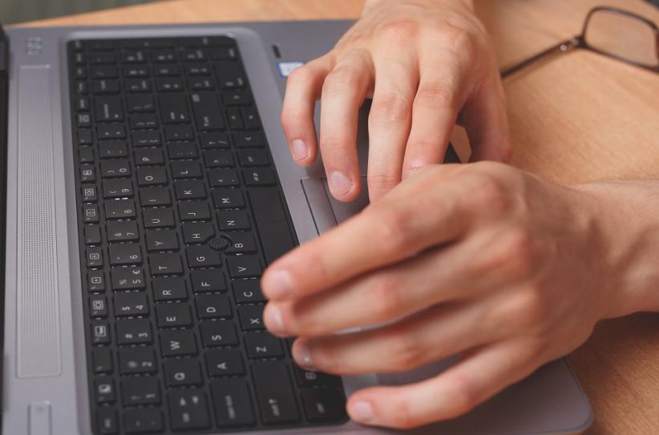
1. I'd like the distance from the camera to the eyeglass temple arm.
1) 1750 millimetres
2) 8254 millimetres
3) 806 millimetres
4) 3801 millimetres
3
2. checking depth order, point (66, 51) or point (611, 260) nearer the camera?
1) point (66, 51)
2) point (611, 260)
2
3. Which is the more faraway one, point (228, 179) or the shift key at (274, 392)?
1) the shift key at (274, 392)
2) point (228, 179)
2
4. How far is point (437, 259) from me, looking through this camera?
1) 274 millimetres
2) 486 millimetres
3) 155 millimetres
2
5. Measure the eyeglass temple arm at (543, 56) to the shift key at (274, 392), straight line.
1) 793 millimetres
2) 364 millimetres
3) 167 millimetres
2
